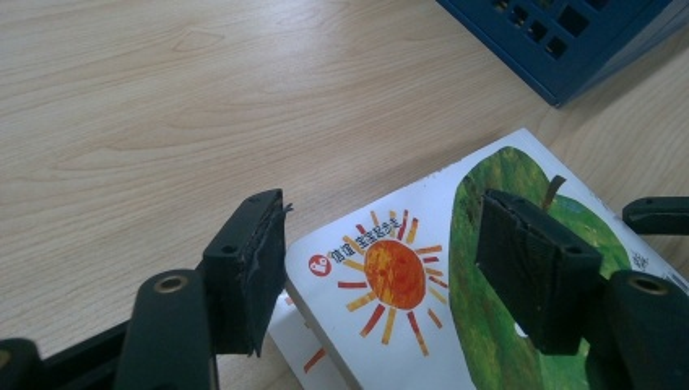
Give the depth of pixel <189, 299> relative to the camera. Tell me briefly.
Pixel <189, 299> has a depth from the camera of 6.2 centimetres.
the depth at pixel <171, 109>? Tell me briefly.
The distance between the lens and pixel <171, 109> is 18.7 centimetres.
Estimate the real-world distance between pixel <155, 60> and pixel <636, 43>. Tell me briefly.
Between pixel <155, 60> and pixel <636, 43>, the distance is 29.6 centimetres.
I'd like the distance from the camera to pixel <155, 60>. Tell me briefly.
The distance from the camera to pixel <155, 60> is 20.0 centimetres.
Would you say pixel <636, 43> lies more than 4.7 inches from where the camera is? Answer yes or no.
Yes
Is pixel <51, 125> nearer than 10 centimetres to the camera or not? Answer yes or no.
No
